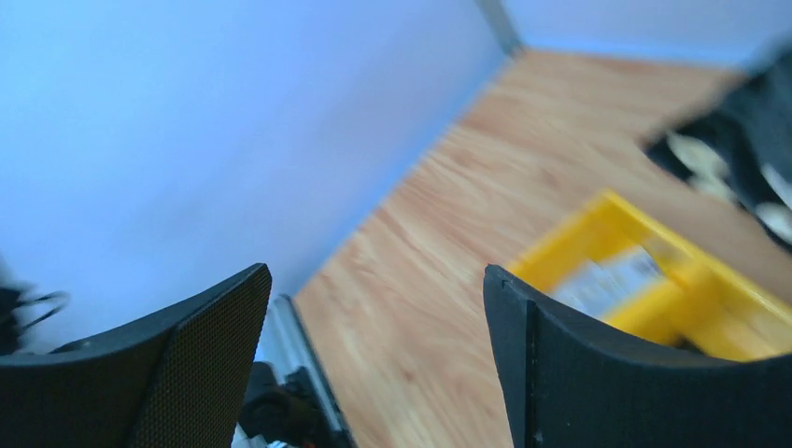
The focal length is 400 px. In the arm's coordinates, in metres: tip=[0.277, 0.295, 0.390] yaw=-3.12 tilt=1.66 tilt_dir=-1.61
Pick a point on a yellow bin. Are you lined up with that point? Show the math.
Yellow bin: pixel (702, 308)
Spot straight below the gripper: below the image
Error right in the image ≈ 0.135 m
Error up in the image ≈ 0.119 m
Image right, in the arm's axes = (cos(yaw), sin(yaw)) = (cos(-3.12), sin(-3.12)) = (-1.000, -0.022)
Image up, in the arm's axes = (-sin(yaw), cos(yaw)) = (0.022, -1.000)
Move = error right × image right + error up × image up = 0.135 × (-1.000, -0.022) + 0.119 × (0.022, -1.000) = (-0.132, -0.122) m
Goal = tip + move = (0.277, 0.295) + (-0.132, -0.122) = (0.145, 0.173) m
Length of the move = √((-0.132)² + (-0.122)²) = 0.180 m
Lined up (within 0.02 m)? 0.180 ≥ 0.02, so no
